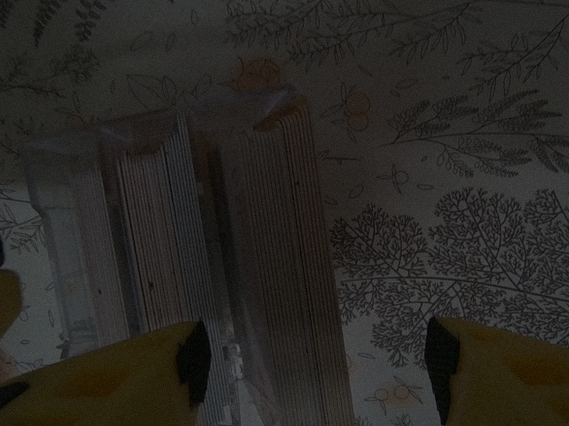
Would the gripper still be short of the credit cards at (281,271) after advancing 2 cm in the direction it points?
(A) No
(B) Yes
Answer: (A) No
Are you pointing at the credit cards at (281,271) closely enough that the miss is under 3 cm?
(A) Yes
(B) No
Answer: (A) Yes
